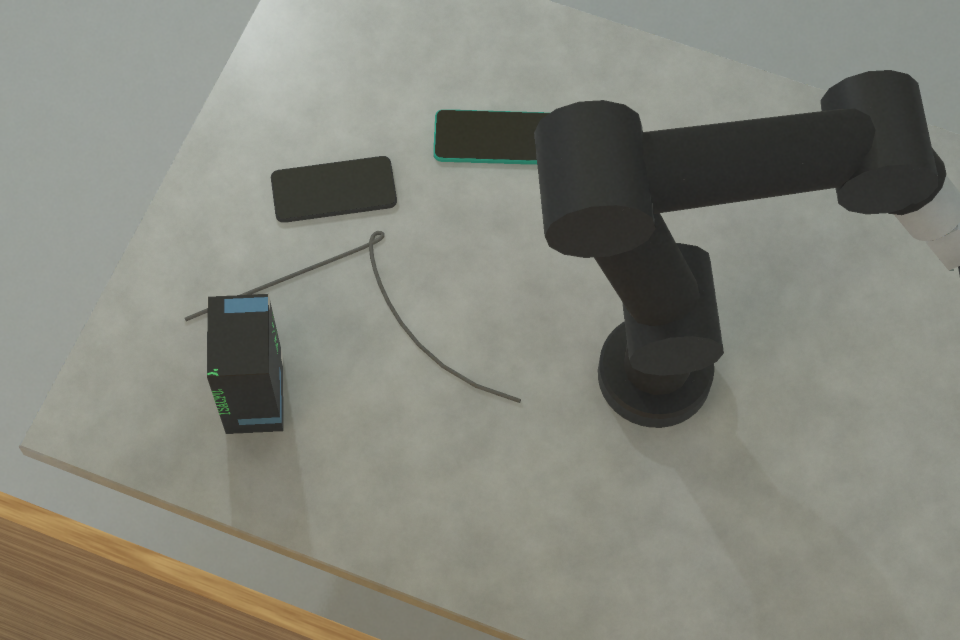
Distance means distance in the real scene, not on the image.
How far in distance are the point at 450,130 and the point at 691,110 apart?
0.980 feet

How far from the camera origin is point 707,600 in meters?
1.896

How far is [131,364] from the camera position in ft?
6.592

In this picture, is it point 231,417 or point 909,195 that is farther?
point 231,417

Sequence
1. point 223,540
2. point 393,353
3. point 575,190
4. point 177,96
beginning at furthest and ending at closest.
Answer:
1. point 177,96
2. point 223,540
3. point 393,353
4. point 575,190

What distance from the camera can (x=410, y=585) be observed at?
6.235 ft

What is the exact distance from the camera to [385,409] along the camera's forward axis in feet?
6.522

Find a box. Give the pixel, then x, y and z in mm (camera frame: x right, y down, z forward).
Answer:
(245, 363), at (-245, 45, 1833)

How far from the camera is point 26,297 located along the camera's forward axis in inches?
110.68

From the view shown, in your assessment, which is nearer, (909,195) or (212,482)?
(909,195)

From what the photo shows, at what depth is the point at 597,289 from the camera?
2055 millimetres

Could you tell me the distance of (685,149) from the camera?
1.593 metres

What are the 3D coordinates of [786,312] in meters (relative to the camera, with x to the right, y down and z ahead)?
(0.357, -0.009, 2.044)

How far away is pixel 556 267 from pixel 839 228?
0.343m

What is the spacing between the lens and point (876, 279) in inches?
81.24

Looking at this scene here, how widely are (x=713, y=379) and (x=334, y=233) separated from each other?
0.478 m

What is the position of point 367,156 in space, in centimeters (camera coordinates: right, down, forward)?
(-13.7, -19.8, 212.9)

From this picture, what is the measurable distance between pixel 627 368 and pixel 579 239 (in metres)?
0.411
